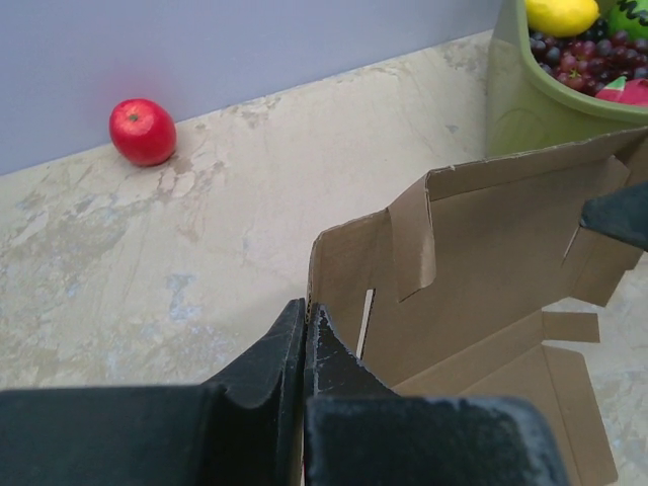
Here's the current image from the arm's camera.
sensor-to-surface at [207, 67] distance ... 512 mm
the surface at [80, 432] distance from lens ... 31 mm
the surface at [327, 258]/the surface at [327, 327] closer to camera ... the surface at [327, 327]
